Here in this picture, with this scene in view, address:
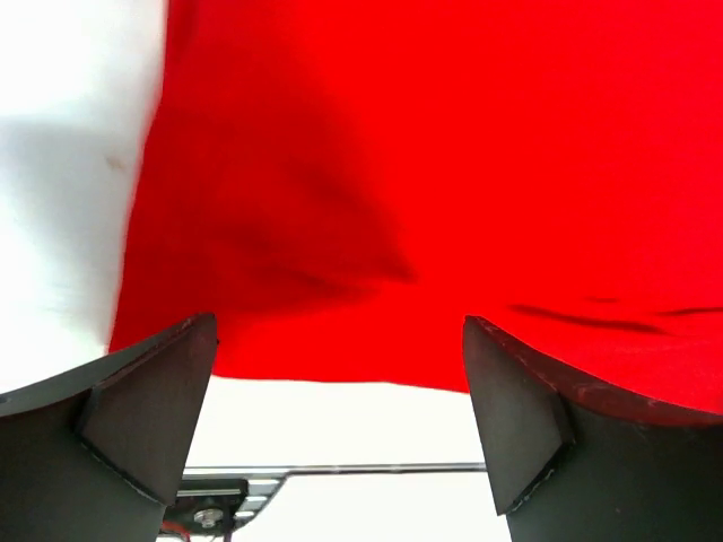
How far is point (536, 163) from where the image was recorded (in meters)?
0.176

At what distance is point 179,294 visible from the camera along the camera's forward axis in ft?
0.612

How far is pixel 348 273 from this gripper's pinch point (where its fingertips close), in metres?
0.051

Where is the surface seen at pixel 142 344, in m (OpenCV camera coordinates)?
(-0.053, 0.018, 0.112)

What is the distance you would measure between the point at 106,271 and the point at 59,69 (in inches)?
3.00

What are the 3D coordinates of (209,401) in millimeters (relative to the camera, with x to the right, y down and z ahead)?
(-79, 70, 244)

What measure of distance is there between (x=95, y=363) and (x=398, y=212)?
119 millimetres

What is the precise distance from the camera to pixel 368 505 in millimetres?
400

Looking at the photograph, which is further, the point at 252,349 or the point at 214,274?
the point at 252,349

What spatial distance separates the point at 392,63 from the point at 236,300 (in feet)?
0.377

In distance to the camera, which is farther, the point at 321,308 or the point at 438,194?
the point at 321,308

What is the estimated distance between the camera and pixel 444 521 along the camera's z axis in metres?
0.484

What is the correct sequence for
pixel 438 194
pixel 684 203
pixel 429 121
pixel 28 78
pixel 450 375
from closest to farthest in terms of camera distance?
1. pixel 28 78
2. pixel 429 121
3. pixel 438 194
4. pixel 684 203
5. pixel 450 375

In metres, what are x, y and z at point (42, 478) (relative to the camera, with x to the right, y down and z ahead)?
(-0.048, 0.032, 0.068)

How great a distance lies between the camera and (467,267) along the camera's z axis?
208 millimetres

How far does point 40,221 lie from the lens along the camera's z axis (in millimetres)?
152

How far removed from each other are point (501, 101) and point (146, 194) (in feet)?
0.420

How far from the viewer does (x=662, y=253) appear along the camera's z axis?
229mm

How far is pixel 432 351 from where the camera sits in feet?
0.822

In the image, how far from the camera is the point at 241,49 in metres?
0.128

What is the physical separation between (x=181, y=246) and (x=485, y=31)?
13.0 cm

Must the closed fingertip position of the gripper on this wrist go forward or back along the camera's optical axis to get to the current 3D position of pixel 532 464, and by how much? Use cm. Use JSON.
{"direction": "back", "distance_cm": 5.9}

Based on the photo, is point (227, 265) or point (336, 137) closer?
point (336, 137)

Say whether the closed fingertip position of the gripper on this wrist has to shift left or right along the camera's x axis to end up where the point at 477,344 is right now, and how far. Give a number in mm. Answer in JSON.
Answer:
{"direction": "right", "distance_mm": 42}

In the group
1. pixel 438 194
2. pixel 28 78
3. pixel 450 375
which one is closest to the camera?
pixel 28 78

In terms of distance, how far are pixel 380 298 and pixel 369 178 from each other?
0.067 meters

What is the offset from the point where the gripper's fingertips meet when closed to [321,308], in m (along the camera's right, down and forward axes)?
(-0.009, -0.001, 0.059)
